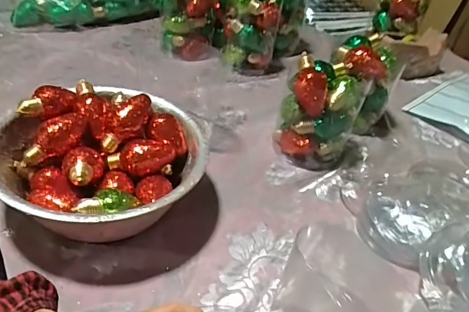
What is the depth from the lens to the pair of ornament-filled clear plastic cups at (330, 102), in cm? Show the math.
Edge pixels: (366, 36), (303, 168)
Real size parallel to the image plane ≈ 26.3 cm
Size in the image = √((366 − 303)² + (168 − 36)²) = 146 px
Focal length ≈ 400 px
Depth = focal length × real size / size in the image = 400 × 26.3 / 146 = 72.1 cm
